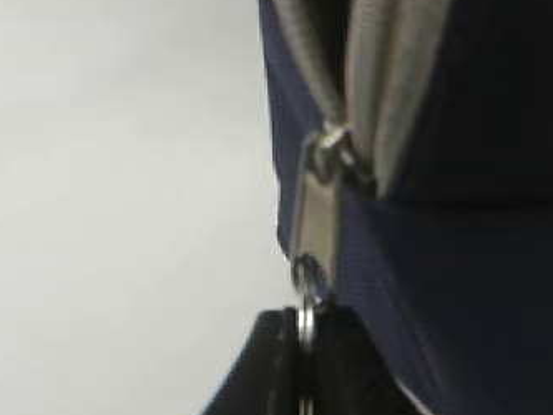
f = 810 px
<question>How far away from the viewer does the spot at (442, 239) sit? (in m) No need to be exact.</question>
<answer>about 0.10 meters</answer>
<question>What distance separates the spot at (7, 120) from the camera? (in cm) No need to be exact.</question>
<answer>about 28 centimeters</answer>
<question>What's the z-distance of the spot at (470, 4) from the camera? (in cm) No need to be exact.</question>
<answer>about 7 centimeters</answer>
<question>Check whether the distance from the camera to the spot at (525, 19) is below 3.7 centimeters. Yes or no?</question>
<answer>no</answer>
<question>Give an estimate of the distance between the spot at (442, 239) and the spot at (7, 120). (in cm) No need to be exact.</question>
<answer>about 22 centimeters</answer>
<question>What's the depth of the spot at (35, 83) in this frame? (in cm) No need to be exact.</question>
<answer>about 30 centimeters</answer>
